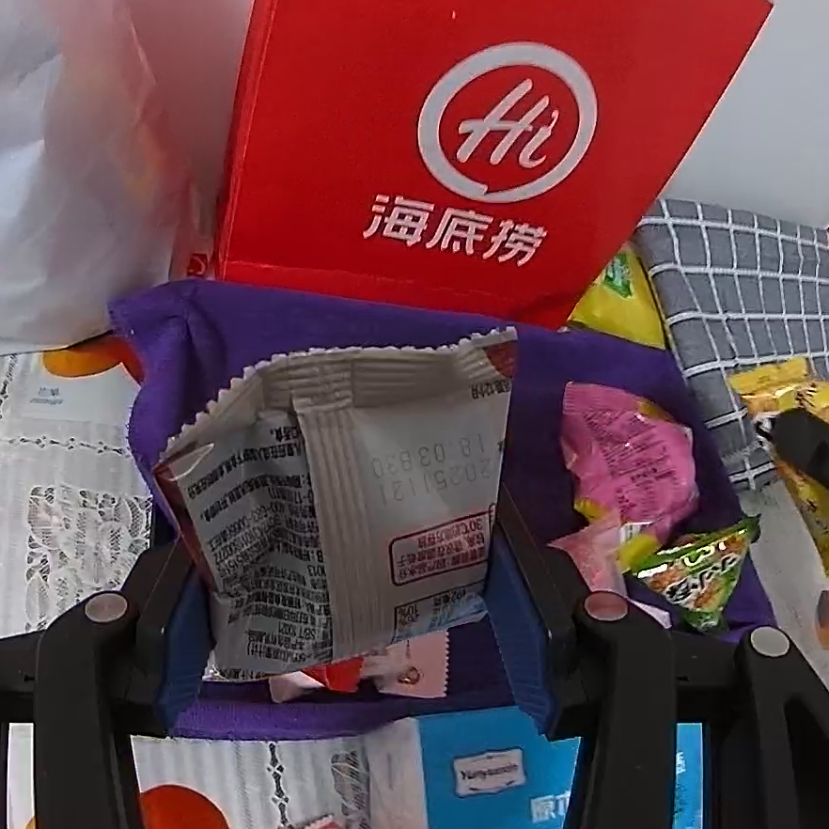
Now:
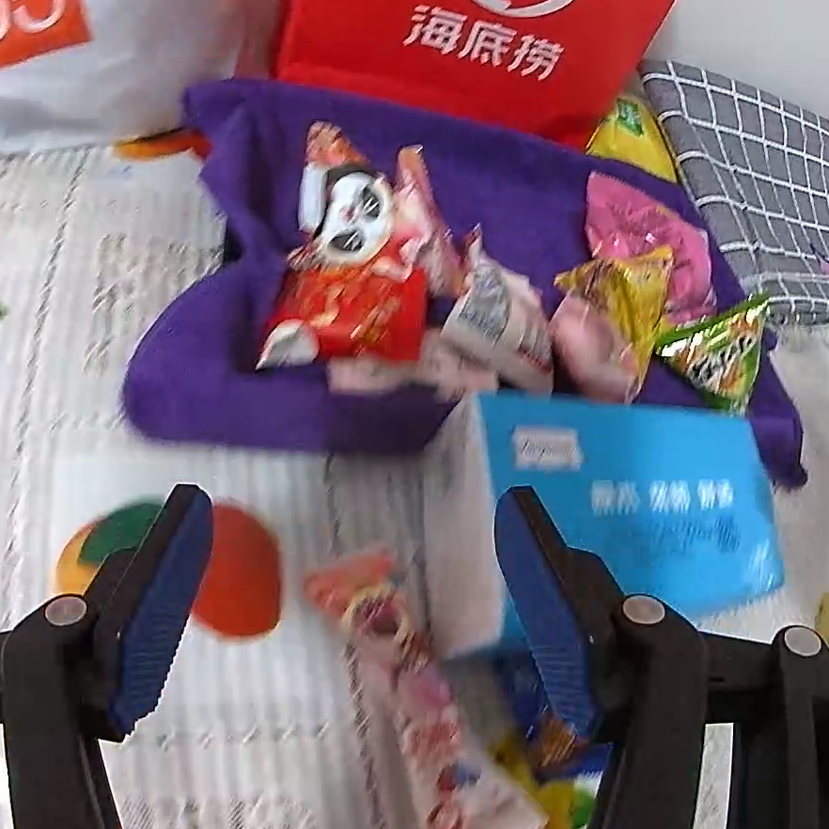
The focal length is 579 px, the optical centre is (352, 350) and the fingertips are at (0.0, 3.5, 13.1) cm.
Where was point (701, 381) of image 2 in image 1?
[677, 599]
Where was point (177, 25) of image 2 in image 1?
[93, 230]
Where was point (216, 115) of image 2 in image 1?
[146, 334]
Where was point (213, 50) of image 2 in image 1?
[143, 245]
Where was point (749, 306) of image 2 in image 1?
[737, 527]
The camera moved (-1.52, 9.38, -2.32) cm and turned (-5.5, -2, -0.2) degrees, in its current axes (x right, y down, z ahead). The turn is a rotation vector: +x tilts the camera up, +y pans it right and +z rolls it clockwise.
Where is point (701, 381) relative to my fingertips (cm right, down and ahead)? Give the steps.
Match in image 1: (677, 599)
Lens distortion: too large to triangulate
Depth by eye ≈ 28.0 cm
Right of the camera ≈ 19.4 cm
Down from the camera ≈ 1.7 cm
From the fingertips = (right, down, depth) - fingertips = (19.4, 1.7, 28.0) - (0.0, 3.5, 13.1) = (19.4, -1.8, 14.9) cm
Is that point where the fingertips would close? no
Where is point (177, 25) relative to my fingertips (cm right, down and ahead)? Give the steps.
Match in image 1: (93, 230)
Lens distortion: too large to triangulate
Depth by eye ≈ 24.7 cm
Right of the camera ≈ -8.8 cm
Down from the camera ≈ -16.2 cm
From the fingertips = (right, down, depth) - fingertips = (-8.8, -16.2, 24.7) - (0.0, 3.5, 13.1) = (-8.8, -19.7, 11.6) cm
Is that point where the fingertips would close? no
